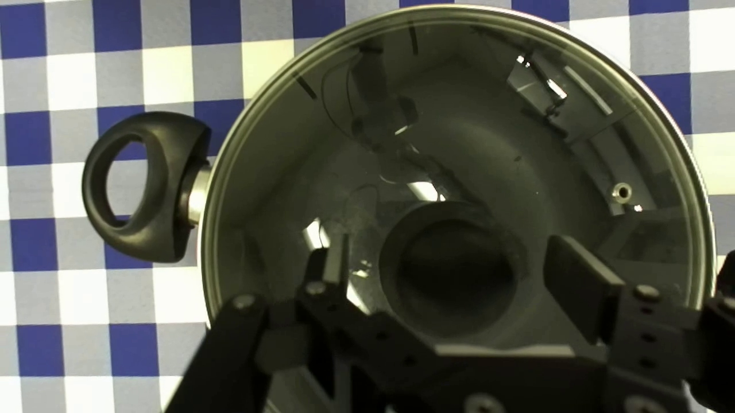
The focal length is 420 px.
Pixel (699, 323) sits 11.4 centimeters from the camera.
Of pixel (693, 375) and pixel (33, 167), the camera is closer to pixel (693, 375).
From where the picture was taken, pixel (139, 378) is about 34.9 centimeters away.
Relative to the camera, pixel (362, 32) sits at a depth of 21.0 centimeters.
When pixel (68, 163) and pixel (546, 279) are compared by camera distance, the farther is pixel (68, 163).
